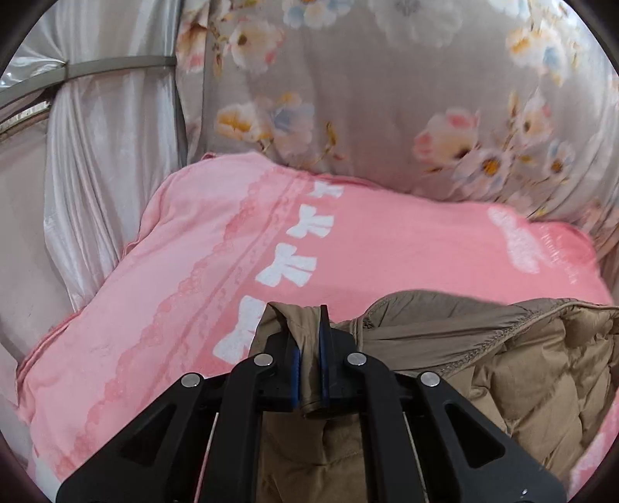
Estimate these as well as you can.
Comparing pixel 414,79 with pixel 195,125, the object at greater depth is pixel 195,125.
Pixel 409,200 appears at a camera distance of 0.625 m.
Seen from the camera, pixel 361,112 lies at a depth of 0.504 m.
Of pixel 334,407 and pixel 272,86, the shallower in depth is pixel 334,407.
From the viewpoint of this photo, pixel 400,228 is 0.529 m away.
